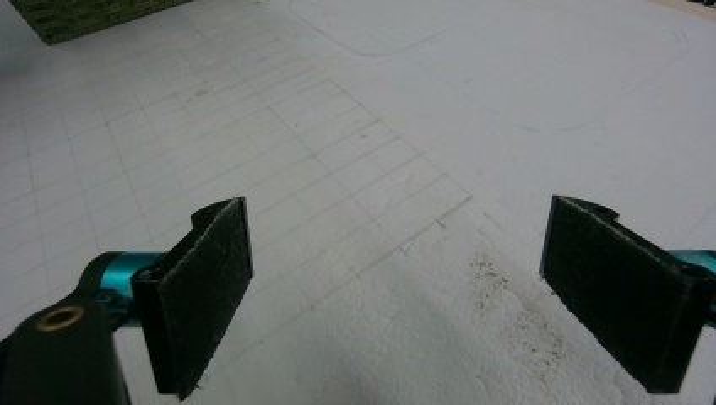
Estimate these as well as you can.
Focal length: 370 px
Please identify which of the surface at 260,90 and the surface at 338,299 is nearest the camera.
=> The surface at 338,299 is nearer.
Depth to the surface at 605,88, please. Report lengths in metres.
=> Depth: 0.232 m.
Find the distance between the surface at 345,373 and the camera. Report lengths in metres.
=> Roughly 0.137 m from the viewpoint.
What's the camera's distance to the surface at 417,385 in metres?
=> Depth: 0.133 m.
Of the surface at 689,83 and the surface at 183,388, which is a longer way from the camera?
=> The surface at 689,83.
